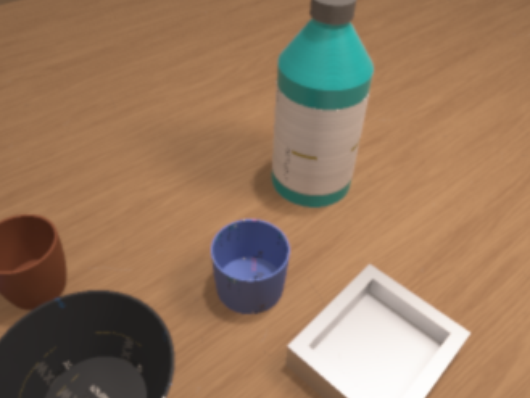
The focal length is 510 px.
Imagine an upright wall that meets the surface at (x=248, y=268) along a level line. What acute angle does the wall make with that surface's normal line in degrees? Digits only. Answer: 0
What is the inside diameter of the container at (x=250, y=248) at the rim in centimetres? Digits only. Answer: 5.0
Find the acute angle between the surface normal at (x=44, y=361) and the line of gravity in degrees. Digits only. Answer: 66
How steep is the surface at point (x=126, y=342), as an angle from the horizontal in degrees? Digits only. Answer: 66
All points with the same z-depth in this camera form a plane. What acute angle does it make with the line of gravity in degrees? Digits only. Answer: 45
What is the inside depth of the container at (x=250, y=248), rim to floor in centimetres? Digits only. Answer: 3.9
